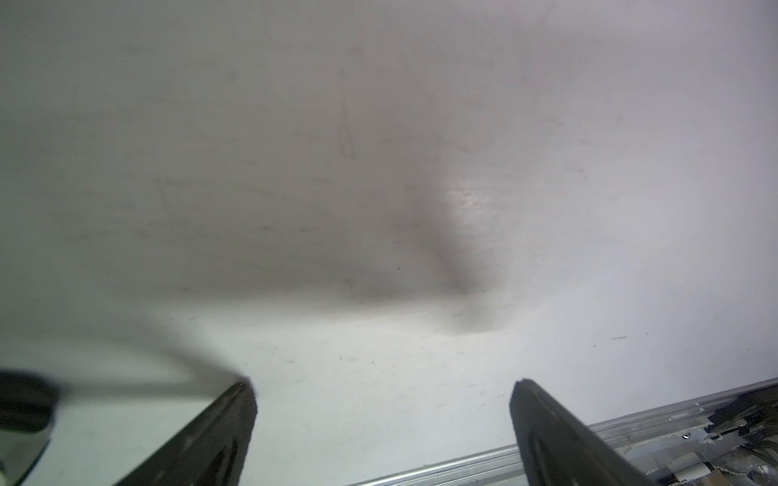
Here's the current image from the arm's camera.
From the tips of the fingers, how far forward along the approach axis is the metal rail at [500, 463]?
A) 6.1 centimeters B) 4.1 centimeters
A
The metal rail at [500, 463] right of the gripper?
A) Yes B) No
A
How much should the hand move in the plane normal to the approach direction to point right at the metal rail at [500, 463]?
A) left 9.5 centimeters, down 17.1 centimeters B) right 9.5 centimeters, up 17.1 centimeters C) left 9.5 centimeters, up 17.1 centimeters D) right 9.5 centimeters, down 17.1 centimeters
D
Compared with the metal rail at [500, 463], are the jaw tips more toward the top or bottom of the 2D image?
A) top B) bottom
A
